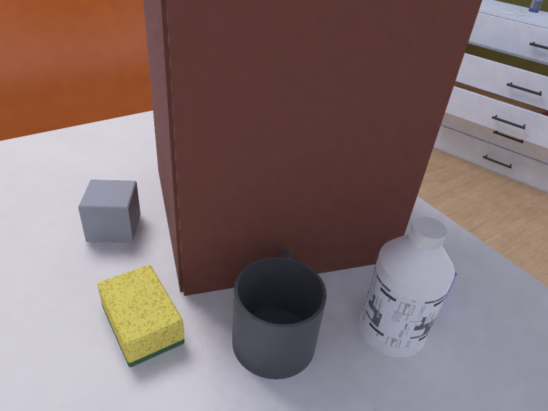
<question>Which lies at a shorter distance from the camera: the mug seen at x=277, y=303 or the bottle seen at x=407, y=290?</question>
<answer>bottle</answer>
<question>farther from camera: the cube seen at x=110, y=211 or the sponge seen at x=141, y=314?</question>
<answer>cube</answer>
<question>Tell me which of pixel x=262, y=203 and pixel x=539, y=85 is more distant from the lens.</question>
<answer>pixel x=539, y=85</answer>
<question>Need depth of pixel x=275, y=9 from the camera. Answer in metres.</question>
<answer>0.343</answer>
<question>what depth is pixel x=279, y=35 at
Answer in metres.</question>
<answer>0.356</answer>
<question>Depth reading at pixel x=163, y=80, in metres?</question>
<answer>0.385</answer>
